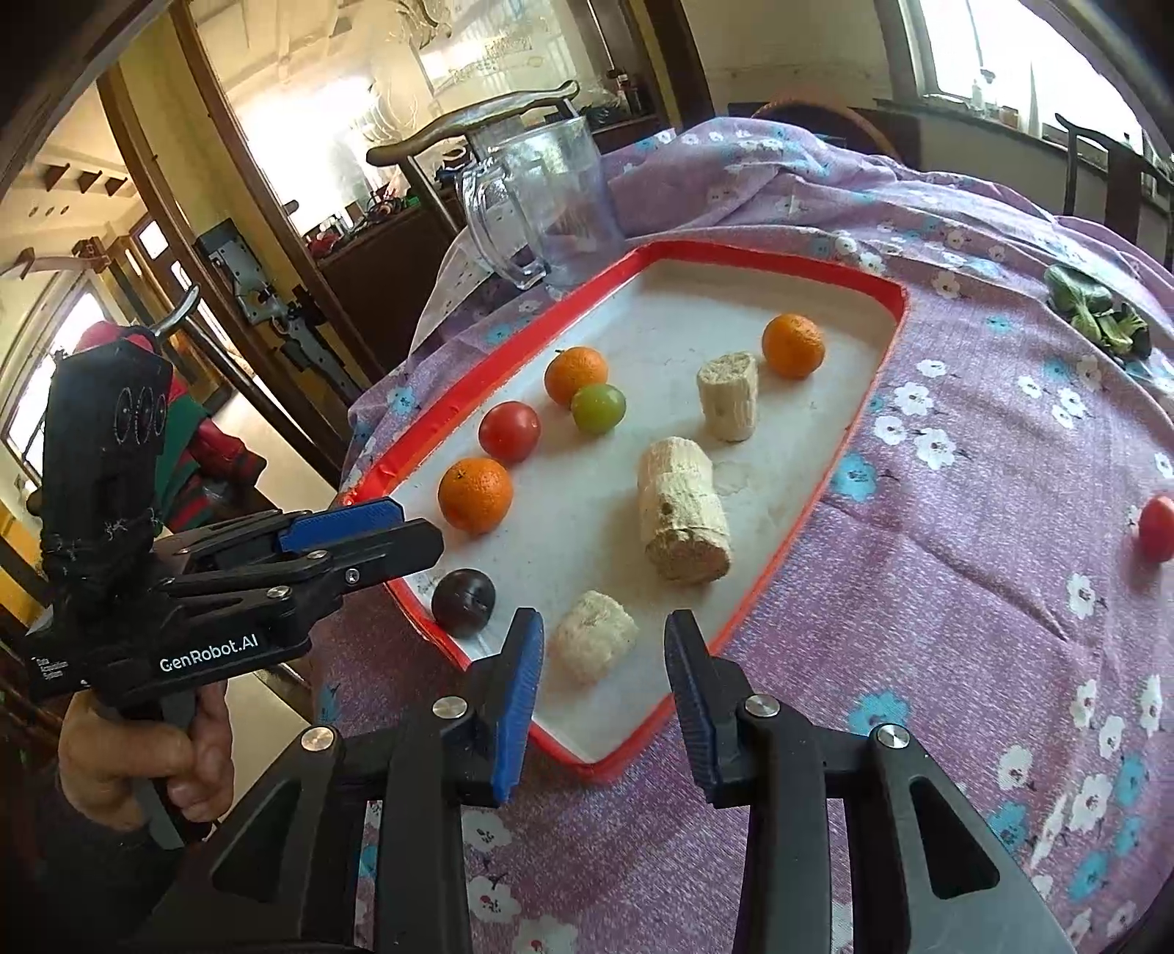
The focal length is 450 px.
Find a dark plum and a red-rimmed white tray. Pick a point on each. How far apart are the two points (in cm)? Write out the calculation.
Dark plum: at (463, 600), depth ≈ 17.5 cm
Red-rimmed white tray: at (807, 422), depth ≈ 20.3 cm
Gap in the image plane ≈ 17.6 cm
Depth gap = 20.3 - 17.5 = 2.8 cm
Total distance = √(gap in the image plane² + depth gap²) = √(17.6² + 2.8²) = 17.8 cm
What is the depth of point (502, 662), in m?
0.10
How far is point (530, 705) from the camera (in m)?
0.09
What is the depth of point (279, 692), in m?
0.54
